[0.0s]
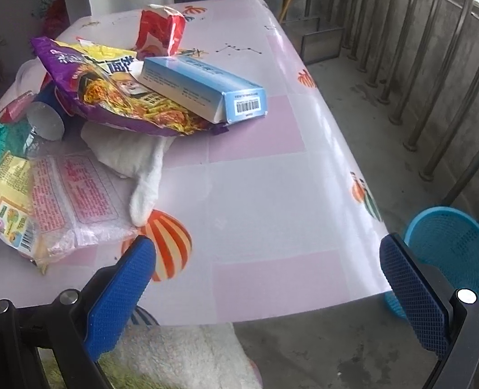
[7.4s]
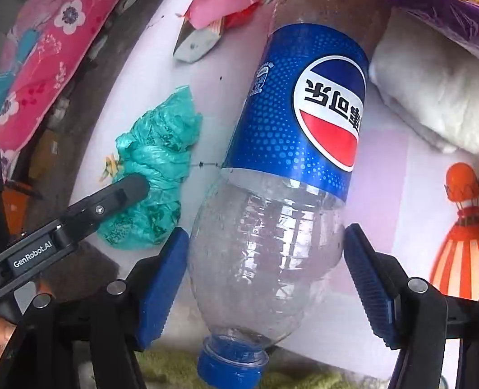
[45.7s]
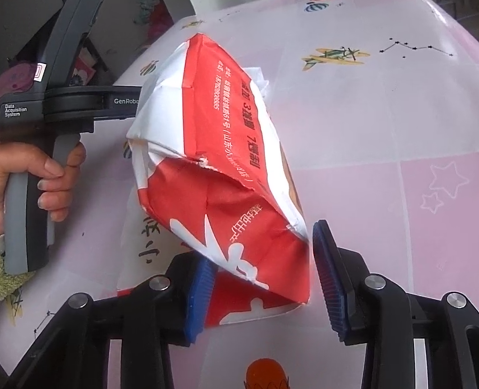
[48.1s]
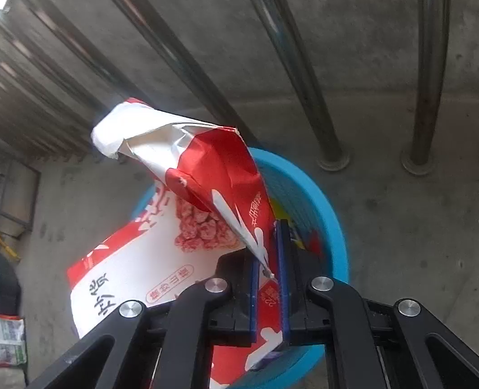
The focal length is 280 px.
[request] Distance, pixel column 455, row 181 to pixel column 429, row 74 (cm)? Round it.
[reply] 20cm
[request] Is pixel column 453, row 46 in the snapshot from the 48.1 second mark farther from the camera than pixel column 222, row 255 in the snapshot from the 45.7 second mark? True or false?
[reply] true
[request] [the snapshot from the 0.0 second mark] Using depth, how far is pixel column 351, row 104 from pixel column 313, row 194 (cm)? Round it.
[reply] 98cm
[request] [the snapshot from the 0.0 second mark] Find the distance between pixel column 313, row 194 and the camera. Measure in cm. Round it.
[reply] 26cm
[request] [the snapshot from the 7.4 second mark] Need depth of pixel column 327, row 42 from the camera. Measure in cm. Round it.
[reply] 12cm
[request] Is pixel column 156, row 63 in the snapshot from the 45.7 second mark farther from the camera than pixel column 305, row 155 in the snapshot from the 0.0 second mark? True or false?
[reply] true
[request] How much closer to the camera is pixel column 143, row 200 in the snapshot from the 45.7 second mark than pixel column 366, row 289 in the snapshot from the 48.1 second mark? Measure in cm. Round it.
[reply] 29cm
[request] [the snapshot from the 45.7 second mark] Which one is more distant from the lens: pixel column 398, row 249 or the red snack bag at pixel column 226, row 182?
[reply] pixel column 398, row 249
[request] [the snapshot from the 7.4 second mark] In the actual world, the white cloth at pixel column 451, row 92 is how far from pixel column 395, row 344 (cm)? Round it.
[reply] 13cm
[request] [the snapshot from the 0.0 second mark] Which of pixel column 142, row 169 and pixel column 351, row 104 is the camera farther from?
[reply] pixel column 351, row 104
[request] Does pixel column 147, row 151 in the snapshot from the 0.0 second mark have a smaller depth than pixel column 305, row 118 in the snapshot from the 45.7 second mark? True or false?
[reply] false
